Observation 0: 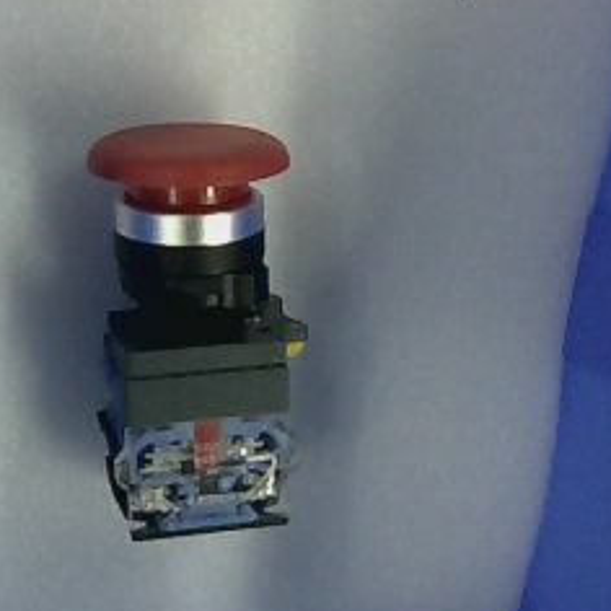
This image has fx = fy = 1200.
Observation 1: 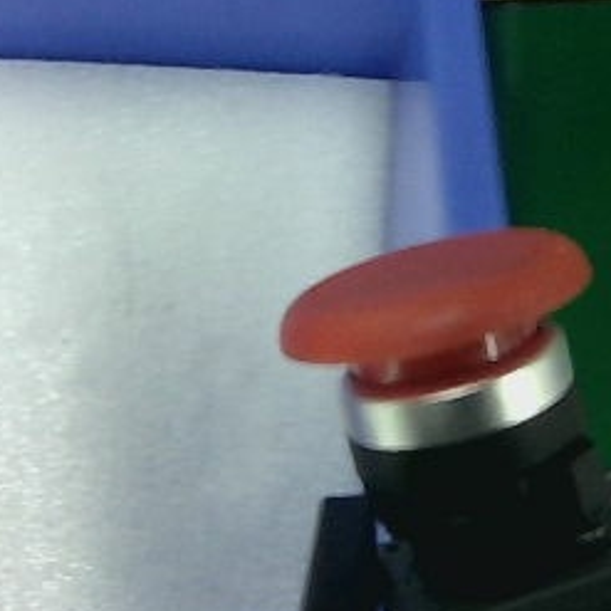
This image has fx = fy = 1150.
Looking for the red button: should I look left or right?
right
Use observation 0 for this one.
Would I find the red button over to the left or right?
left
